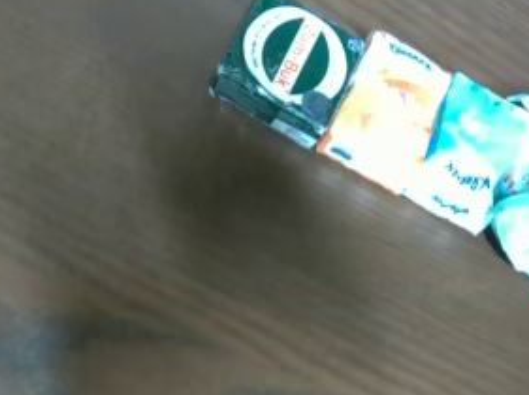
Q: Is the green pack more than 0.1 metres wide, edge to edge?
(1) No
(2) Yes
A: (1)
Q: Distance of the green pack from the lens?
(1) 0.305 metres
(2) 0.084 metres
(3) 0.581 metres
(4) 0.160 metres
A: (1)
